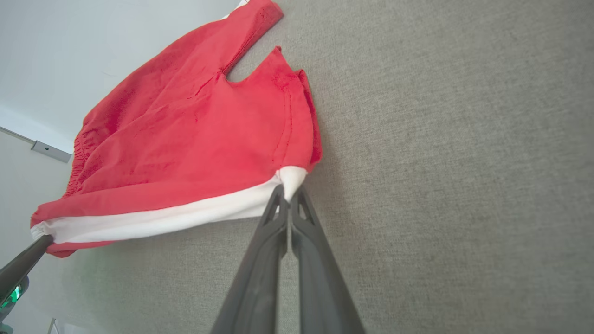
(1) Camera distance of point x=446, y=22?
Solution: 6.1 in.
(2) Camera-wise, point x=138, y=273 or point x=452, y=304, which is closer?
Solution: Point x=452, y=304.
(3) Okay, point x=267, y=23 versus point x=532, y=126: which one's closer to the camera?
Solution: Point x=532, y=126.
(4) How much distance separates the camera from point x=552, y=167?
Solution: 4.0 in.
(5) Estimate how far from the lens point x=530, y=257 is.
Solution: 3.8 in.
(6) Distance from point x=267, y=23 to point x=532, y=126?
Solution: 10.3 in.
(7) What is the distance between point x=446, y=22 and point x=530, y=257, measured point to point?
Solution: 6.2 in.
